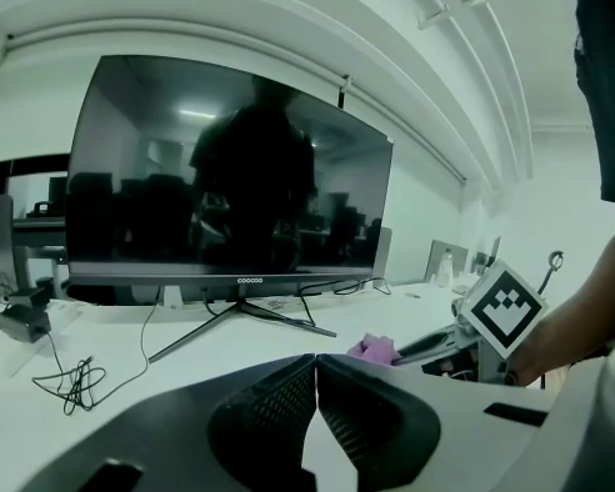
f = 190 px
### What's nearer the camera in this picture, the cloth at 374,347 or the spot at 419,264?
the cloth at 374,347

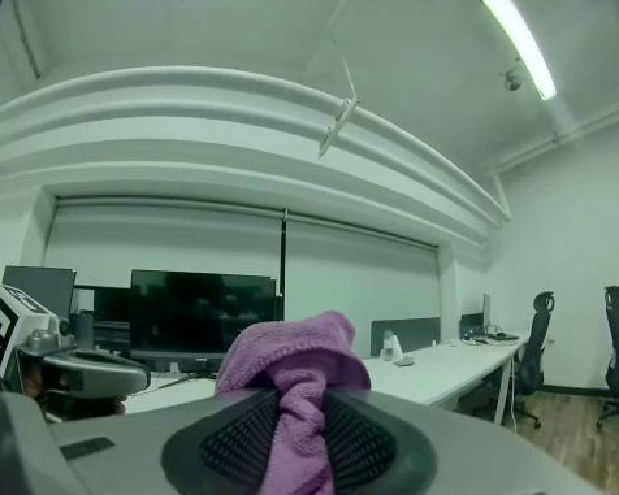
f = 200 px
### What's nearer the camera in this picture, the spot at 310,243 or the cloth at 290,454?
the cloth at 290,454

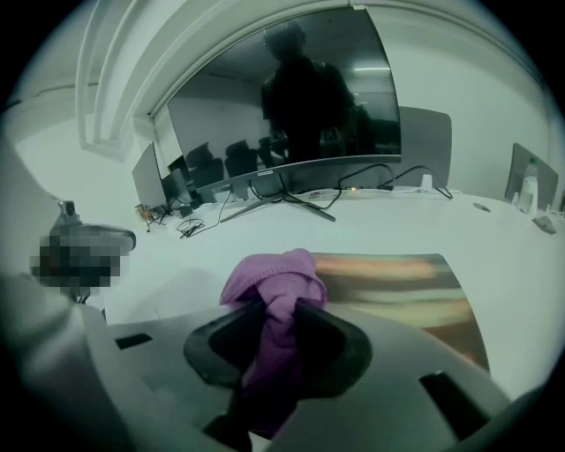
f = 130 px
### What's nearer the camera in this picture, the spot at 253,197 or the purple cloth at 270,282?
the purple cloth at 270,282

